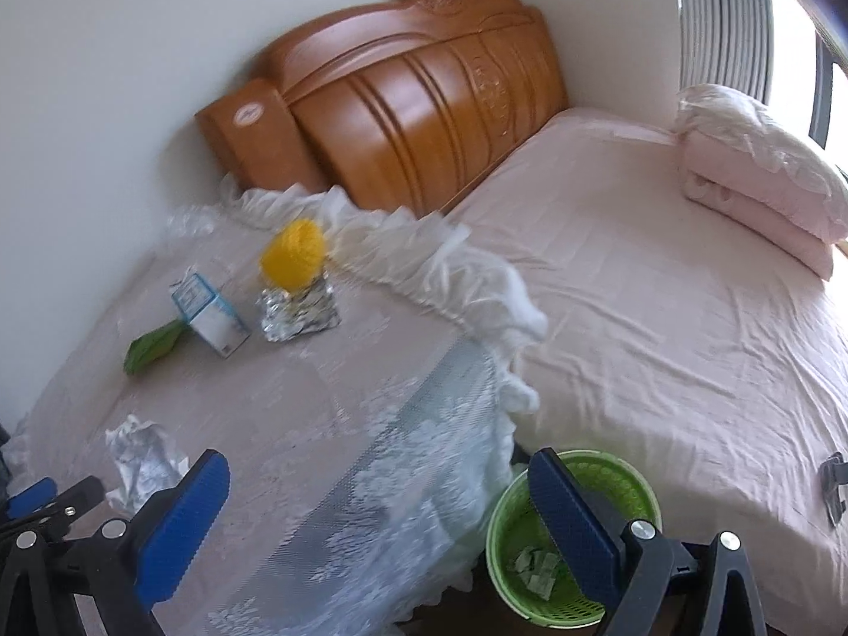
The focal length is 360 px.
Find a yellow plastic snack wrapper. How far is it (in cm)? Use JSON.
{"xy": [291, 262], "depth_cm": 36.1}
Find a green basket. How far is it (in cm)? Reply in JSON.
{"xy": [517, 528], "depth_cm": 62.0}
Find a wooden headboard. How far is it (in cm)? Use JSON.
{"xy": [396, 102], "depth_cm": 66.0}
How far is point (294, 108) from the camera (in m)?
0.553
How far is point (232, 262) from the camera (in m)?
0.463
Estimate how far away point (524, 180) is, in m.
0.909
